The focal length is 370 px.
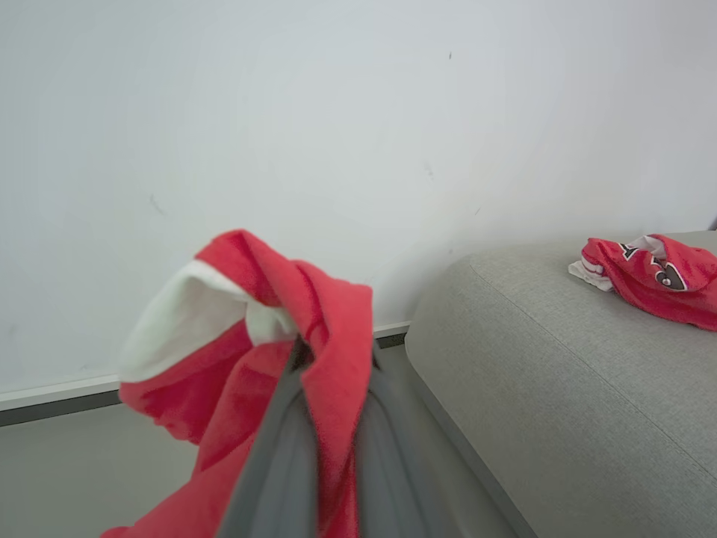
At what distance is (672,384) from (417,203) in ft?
1.439

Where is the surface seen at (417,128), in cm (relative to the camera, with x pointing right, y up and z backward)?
(9.2, 22.2, -59.9)

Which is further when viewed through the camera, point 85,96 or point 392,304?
point 392,304

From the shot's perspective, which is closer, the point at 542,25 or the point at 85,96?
the point at 85,96

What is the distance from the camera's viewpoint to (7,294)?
43.1 centimetres

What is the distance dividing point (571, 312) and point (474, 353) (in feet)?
0.463

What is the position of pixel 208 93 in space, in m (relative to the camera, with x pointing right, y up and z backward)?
(-0.181, 0.213, -0.431)

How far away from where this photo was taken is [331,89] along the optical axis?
19.74 inches

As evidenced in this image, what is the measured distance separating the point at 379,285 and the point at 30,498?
0.663m

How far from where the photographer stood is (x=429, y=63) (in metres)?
0.548

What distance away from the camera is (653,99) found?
0.832 meters

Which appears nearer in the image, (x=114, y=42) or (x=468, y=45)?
(x=114, y=42)

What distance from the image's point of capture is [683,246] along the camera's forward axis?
480 mm

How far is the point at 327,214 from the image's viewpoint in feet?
1.992

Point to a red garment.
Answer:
[326,314]

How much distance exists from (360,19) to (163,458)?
2.300ft

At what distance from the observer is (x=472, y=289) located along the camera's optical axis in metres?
0.591

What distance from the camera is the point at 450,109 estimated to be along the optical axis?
1.996 feet
